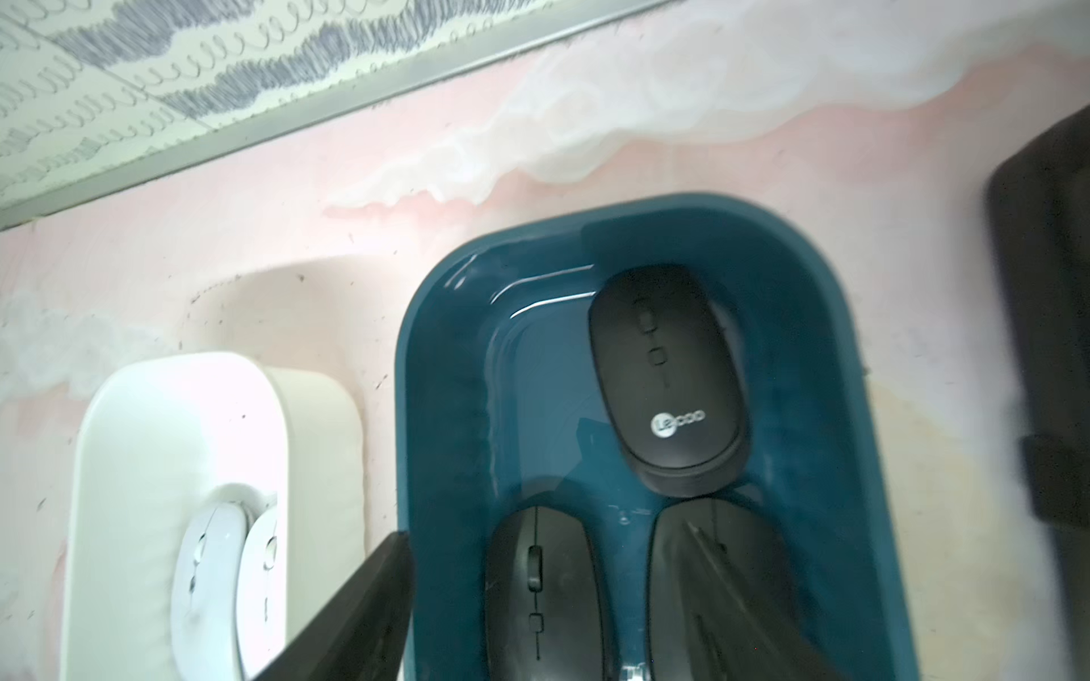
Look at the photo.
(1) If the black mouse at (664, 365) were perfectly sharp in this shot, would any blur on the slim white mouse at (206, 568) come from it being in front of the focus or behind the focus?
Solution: Behind the focus.
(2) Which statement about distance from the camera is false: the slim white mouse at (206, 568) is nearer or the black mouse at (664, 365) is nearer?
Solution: The slim white mouse is nearer.
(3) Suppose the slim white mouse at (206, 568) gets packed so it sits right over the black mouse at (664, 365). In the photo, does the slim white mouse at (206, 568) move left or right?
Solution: Right.
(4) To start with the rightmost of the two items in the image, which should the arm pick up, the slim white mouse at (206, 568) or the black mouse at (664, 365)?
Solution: The black mouse.
